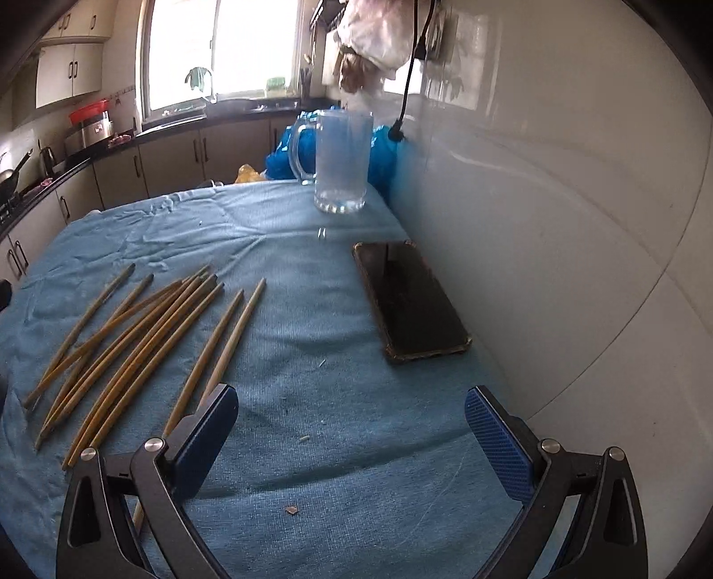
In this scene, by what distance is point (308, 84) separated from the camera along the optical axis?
1.278 m

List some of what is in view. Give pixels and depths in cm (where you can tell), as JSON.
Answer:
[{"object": "clear glass mug", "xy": [341, 162]}, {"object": "dark phone", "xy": [410, 300], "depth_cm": 25.3}]

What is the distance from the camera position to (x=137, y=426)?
14.3 cm

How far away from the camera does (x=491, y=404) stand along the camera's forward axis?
0.089m

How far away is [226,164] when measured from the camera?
115.9cm

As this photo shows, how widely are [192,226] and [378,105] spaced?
63.8 cm

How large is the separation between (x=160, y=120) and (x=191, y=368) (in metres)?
2.024

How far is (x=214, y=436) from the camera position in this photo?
8.4 cm

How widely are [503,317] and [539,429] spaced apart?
16.0cm

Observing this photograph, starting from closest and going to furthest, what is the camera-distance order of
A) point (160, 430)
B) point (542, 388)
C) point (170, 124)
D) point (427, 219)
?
point (160, 430) < point (542, 388) < point (427, 219) < point (170, 124)

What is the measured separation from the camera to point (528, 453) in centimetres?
6.1

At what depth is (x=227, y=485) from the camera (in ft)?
0.429

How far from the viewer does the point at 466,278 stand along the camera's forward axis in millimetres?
408

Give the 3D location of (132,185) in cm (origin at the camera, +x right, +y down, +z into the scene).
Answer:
(-121.5, -67.9, 103.8)

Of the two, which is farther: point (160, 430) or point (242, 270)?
point (242, 270)

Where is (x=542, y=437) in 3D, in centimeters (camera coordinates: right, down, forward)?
(23.9, 16.2, 25.3)

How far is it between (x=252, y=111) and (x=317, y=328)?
1.338 metres

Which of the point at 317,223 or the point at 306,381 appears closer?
the point at 306,381
